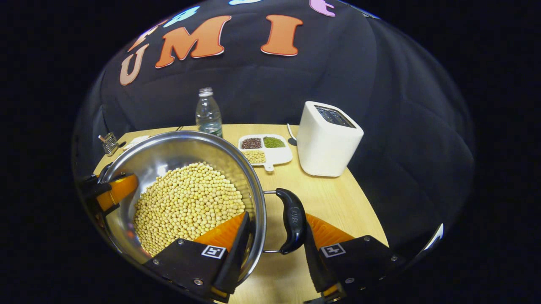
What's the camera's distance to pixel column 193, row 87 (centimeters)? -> Around 45.0 centimeters.
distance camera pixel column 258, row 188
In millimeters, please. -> Somewhere near 127 millimeters.
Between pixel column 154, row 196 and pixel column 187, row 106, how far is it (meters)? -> The distance is about 0.523 meters.
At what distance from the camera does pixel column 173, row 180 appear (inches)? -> Roughly 7.4 inches from the viewpoint.
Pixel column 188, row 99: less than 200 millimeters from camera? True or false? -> False.
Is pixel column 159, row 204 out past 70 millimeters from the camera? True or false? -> True.
